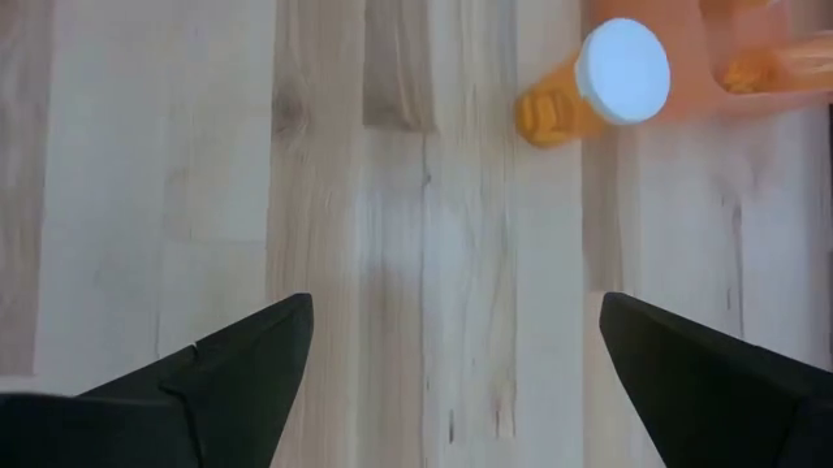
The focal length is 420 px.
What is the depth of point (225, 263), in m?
0.192
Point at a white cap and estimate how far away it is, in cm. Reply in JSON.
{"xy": [622, 69], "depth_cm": 18.0}
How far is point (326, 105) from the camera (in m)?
0.208
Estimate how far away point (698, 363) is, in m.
0.073
